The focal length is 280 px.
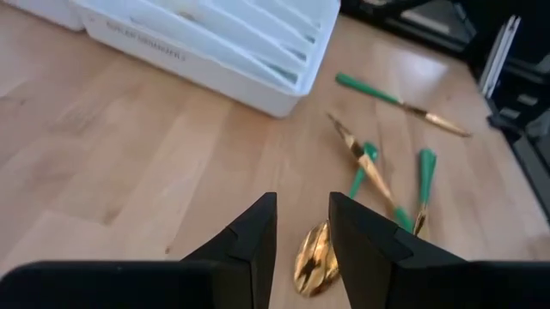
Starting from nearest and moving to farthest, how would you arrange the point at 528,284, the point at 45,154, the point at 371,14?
1. the point at 528,284
2. the point at 45,154
3. the point at 371,14

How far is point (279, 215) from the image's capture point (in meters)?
0.250

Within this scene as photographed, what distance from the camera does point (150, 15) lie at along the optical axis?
332 mm

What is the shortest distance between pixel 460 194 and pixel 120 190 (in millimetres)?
366

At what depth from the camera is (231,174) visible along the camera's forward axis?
26.2 centimetres

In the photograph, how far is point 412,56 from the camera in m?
0.538

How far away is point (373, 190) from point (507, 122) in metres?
0.349

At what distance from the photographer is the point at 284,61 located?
385mm

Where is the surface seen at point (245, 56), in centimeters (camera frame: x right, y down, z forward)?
(-4.0, -12.6, 34.4)

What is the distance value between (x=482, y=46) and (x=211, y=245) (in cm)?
70.7

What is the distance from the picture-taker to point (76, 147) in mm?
234

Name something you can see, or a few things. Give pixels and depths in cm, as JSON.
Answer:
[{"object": "gold spoon", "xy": [314, 259], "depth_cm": 22.4}]

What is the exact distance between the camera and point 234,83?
0.306 m

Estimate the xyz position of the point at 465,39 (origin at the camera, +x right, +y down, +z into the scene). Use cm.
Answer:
(40.6, -25.5, 59.5)

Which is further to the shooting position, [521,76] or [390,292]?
[521,76]

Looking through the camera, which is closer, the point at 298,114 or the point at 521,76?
the point at 298,114

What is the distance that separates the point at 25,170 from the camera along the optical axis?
0.695ft

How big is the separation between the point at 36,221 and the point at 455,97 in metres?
0.581
